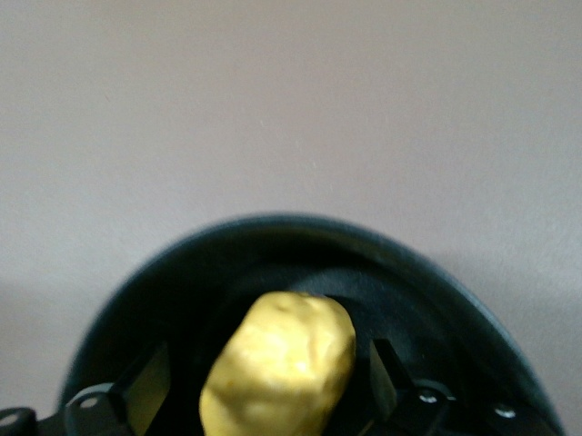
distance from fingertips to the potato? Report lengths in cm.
1.5 cm

